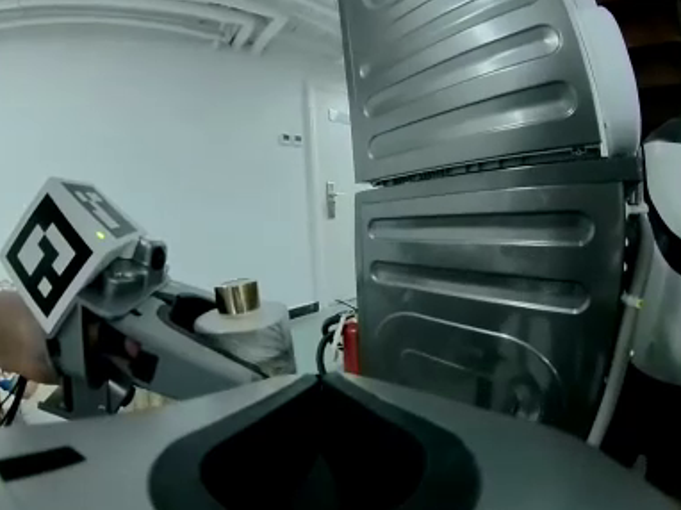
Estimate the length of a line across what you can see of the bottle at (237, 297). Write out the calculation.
Actual span ~ 3.0 cm
Opposite edges: (215, 301), (259, 294)
Apparent span = sqrt((259 - 215)**2 + (301 - 294)**2) = 45 px
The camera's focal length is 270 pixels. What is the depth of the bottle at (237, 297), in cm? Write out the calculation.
Depth = focal length * actual span / apparent span = 270 * 3.0 / 45 = 18.0 cm
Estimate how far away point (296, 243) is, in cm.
219.9
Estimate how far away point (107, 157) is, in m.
1.383
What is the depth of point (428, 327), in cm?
48.2
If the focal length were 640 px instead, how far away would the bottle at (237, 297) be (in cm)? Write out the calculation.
Depth = focal length * actual span / apparent span = 640 * 3.0 / 45 = 42.7 cm
